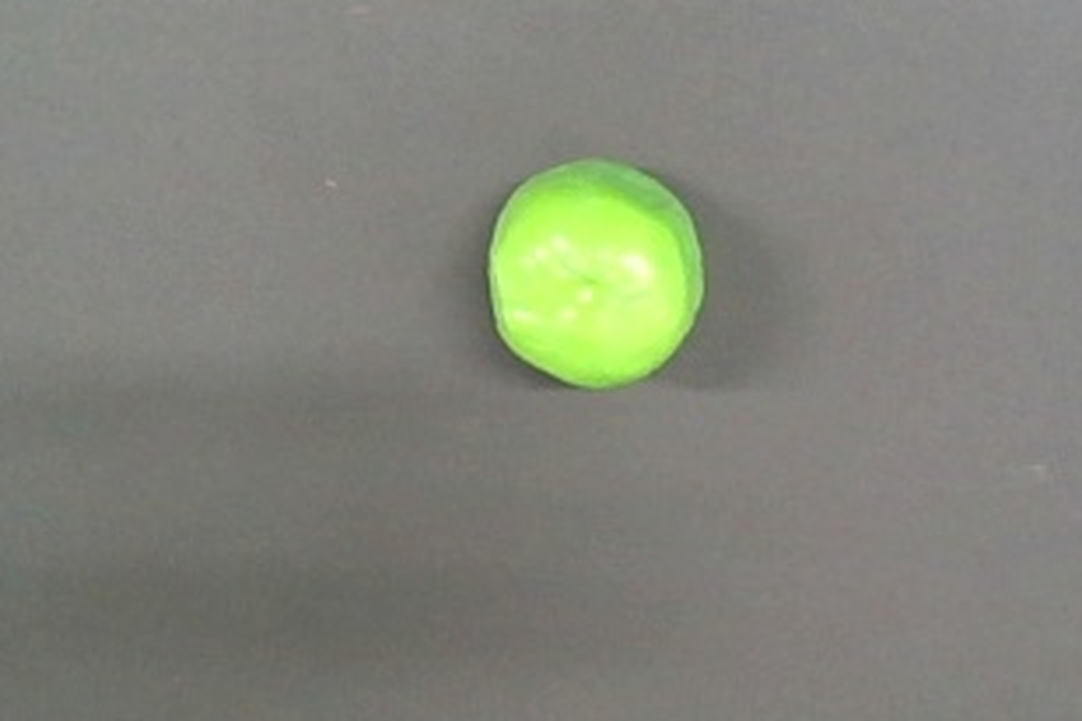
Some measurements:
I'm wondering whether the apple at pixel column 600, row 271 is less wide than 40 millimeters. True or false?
false
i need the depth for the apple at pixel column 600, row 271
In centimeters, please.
approx. 44.4 centimeters
